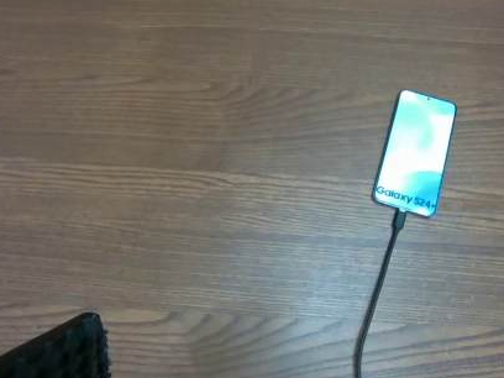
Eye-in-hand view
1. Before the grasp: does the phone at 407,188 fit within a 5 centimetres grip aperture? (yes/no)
No
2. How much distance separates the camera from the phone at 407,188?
474 millimetres
